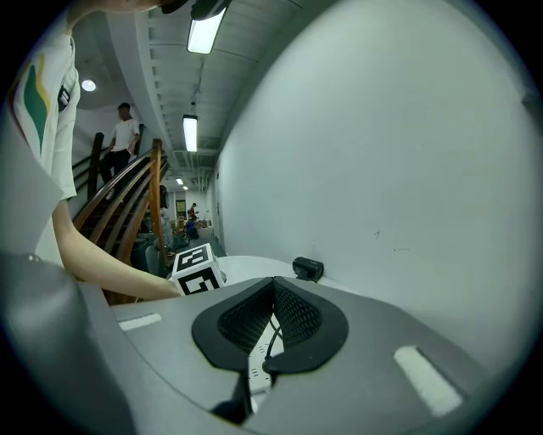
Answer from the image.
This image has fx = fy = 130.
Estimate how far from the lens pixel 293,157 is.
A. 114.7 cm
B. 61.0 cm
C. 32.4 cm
B
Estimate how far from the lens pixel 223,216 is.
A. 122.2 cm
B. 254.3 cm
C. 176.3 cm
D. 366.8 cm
B
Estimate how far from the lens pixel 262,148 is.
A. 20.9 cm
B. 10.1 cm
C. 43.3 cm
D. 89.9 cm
D
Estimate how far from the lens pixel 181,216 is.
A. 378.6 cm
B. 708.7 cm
A
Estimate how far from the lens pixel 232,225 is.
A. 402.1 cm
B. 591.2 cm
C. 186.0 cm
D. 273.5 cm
C
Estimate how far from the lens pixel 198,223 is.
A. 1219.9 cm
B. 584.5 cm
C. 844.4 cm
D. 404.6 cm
D
